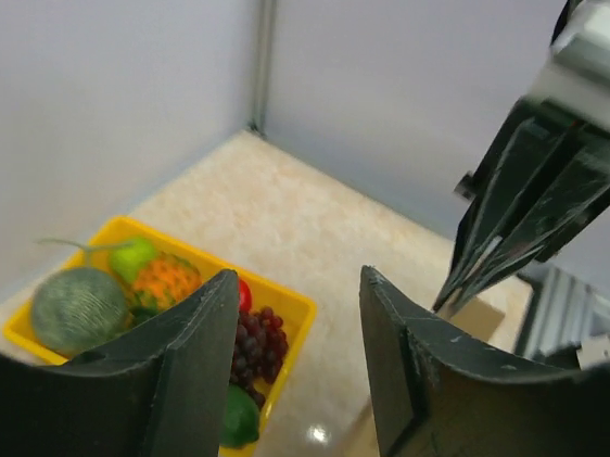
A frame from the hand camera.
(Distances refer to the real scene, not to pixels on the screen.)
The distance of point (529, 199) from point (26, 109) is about 586mm.
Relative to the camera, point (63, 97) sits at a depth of 572mm.
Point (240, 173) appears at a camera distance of 914mm.
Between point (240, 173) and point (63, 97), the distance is 398mm.
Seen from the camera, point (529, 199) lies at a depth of 242mm.
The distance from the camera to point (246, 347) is 555mm.
